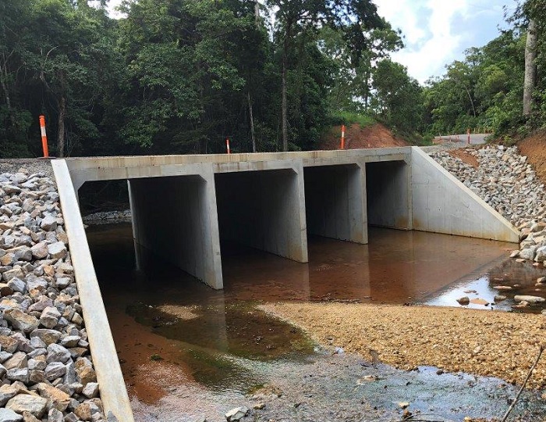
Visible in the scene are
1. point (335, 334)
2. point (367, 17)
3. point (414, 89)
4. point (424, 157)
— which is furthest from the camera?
point (414, 89)

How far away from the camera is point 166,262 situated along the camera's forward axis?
1457 cm

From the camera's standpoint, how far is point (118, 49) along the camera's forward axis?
66.8 ft

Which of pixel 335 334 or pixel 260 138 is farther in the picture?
pixel 260 138

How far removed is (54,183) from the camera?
873 cm

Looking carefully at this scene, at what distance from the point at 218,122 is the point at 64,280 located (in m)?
16.8

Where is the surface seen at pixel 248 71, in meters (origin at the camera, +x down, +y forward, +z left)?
(-6.84, 21.28, 1.21)

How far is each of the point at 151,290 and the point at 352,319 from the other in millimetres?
5746

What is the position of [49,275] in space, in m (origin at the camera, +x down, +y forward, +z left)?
(0.89, 5.98, 3.08)

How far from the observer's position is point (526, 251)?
39.3 ft

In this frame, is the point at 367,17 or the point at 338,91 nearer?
the point at 367,17

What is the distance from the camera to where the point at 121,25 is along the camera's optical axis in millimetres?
20016

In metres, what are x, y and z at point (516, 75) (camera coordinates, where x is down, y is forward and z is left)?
(-8.28, 26.50, -14.92)

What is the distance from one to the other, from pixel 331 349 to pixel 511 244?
9177 mm

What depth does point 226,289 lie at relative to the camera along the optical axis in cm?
1111

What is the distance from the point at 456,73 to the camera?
1635 inches

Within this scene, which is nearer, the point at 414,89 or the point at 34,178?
the point at 34,178

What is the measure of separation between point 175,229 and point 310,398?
28.8 ft

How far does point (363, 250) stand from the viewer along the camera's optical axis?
14375 mm

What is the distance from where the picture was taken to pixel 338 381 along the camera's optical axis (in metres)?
6.02

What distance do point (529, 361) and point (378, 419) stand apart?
94.0 inches

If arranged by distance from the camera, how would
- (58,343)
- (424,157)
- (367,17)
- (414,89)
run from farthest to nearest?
(414,89), (367,17), (424,157), (58,343)

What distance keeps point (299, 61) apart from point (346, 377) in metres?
19.2
